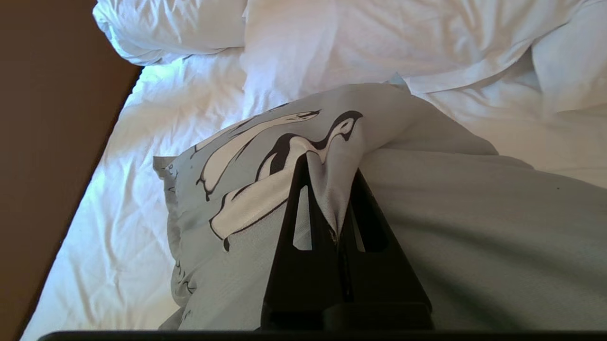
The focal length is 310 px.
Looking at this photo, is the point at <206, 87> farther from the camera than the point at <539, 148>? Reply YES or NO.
YES.

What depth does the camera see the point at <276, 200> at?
0.137 metres.

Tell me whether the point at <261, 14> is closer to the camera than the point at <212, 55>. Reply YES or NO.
YES.

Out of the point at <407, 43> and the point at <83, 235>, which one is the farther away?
The point at <83, 235>.

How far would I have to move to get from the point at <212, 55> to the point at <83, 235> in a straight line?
0.611 metres.

